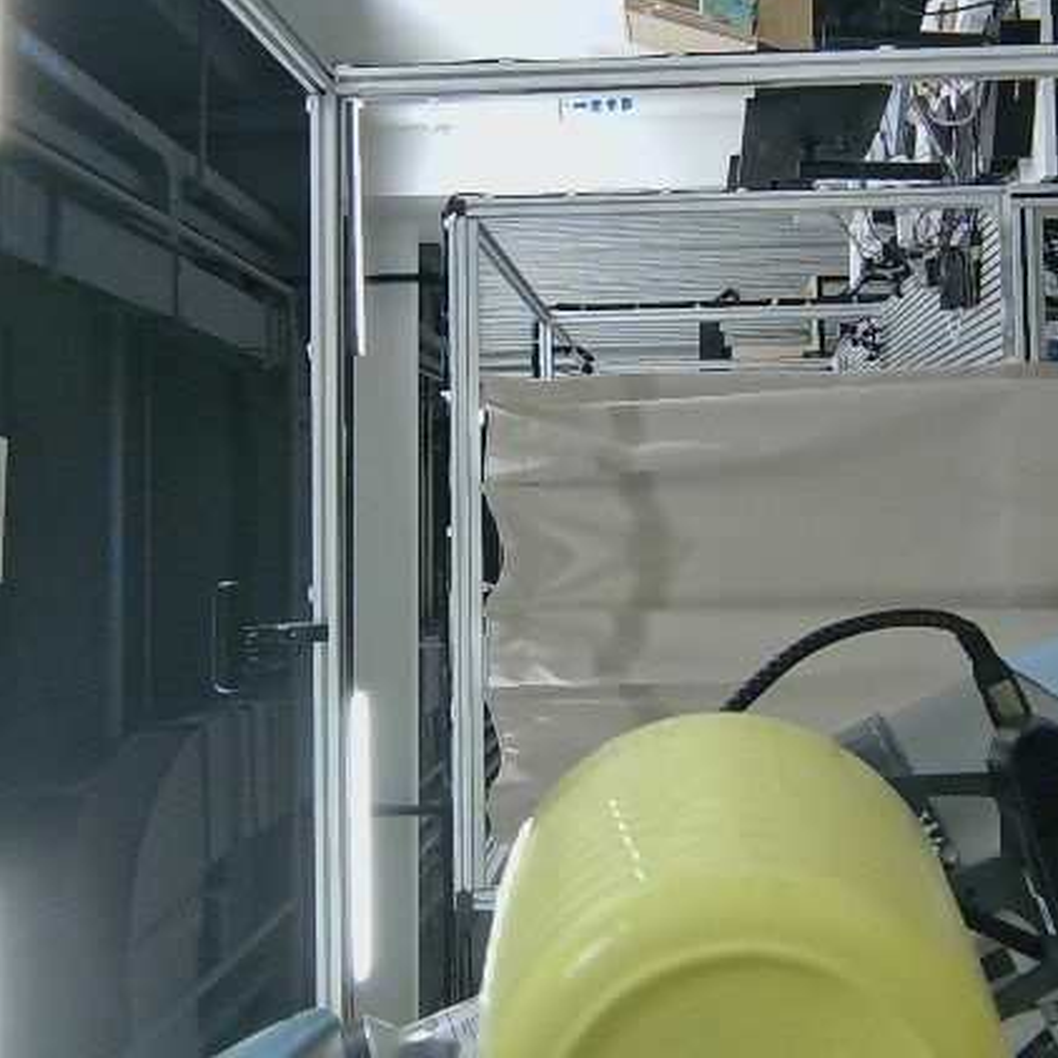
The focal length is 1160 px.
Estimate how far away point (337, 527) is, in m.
1.362
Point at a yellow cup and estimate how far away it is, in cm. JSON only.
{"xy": [720, 893], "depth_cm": 17.6}
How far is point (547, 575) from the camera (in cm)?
196.2
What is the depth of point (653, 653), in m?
1.950
